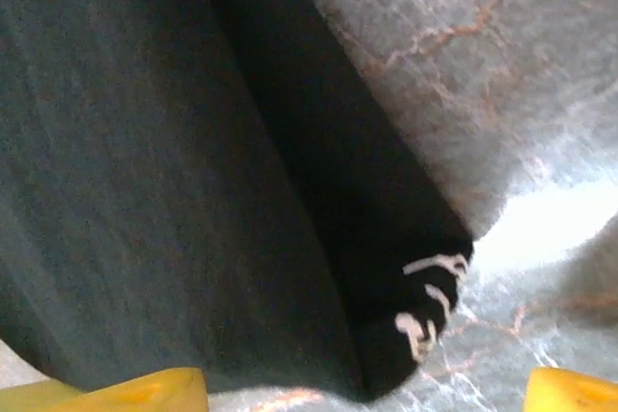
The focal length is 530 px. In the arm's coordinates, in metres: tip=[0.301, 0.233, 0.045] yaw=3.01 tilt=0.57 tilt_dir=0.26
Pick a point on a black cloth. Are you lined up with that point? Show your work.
Black cloth: at (172, 177)
Spot straight below the gripper: (405, 330)
Offset right in the image ~ -0.057 m
Offset up in the image ~ 0.019 m
Image right, in the arm's axes = (cos(yaw), sin(yaw)) = (cos(3.01), sin(3.01)) = (-0.991, 0.131)
Image up, in the arm's axes = (-sin(yaw), cos(yaw)) = (-0.131, -0.991)
Move = offset right * image right + offset up * image up = -0.057 * (-0.991, 0.131) + 0.019 * (-0.131, -0.991) = (0.054, -0.026) m
New position = tip + move = (0.301, 0.233) + (0.054, -0.026) = (0.355, 0.207) m
Length of the move = sqrt(0.054**2 + (-0.026)**2) = 0.060 m
Lined up (within 0.02 m)? 0.060 >= 0.02, so no
